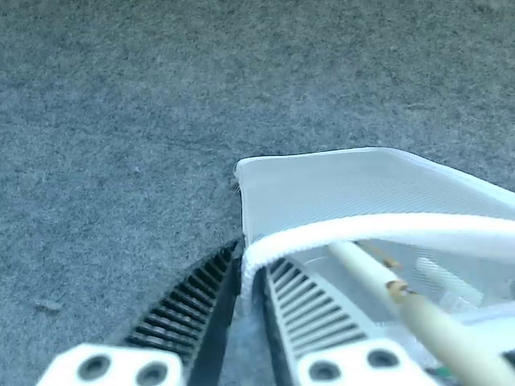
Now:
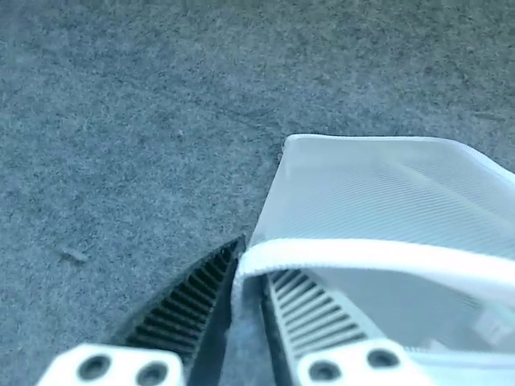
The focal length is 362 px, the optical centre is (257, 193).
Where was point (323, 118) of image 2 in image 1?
[269, 133]
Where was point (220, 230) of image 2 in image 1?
[186, 256]
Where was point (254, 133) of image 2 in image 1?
[207, 157]
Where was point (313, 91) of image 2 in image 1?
[256, 109]
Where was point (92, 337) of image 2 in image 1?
hidden
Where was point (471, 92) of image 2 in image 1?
[401, 87]
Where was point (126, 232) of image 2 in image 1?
[96, 273]
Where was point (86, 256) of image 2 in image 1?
[60, 305]
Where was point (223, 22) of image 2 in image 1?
[162, 58]
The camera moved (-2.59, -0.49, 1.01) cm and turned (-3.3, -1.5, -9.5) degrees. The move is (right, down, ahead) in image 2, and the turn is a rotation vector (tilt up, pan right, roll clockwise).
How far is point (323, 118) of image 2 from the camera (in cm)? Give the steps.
Same point in image 1: (269, 133)
Lens distortion: small
With the camera's turn undone = (269, 133) rotated by (3.3, 1.5, 9.5) degrees = (290, 115)
Disparity in x = 290 - 323 = -33 px
Pixels from centre = 290 - 257 = 33 px
Depth = (focal length · move right - pixels from centre · move ahead) / disparity = (362 · (-2.59) - 33 · 1.01) / (-33) = (-937.58 - 33.33) / (-33) = -970.91 / (-33) = 29.4 cm
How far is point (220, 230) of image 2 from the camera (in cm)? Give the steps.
Same point in image 1: (186, 256)
Lens distortion: small
With the camera's turn undone = (186, 256) rotated by (3.3, 1.5, 9.5) degrees = (189, 223)
Disparity in x = 189 - 220 = -31 px
Pixels from centre = 189 - 257 = -68 px
Depth = (focal length · move right - pixels from centre · move ahead) / disparity = (362 · (-2.59) - (-68) · 1.01) / (-31) = (-937.58 - (-68.68)) / (-31) = -868.9 / (-31) = 28.0 cm
